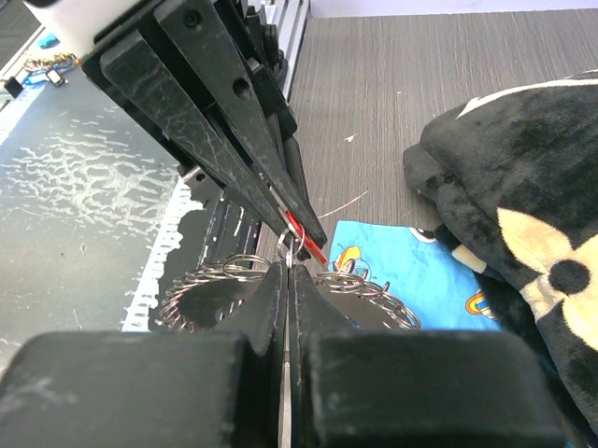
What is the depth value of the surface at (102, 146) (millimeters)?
565

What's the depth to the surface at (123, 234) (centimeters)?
47.0

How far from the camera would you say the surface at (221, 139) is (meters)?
0.167

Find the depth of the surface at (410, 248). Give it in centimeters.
41.5

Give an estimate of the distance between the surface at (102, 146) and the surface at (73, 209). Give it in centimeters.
12.0

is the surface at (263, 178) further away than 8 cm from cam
yes

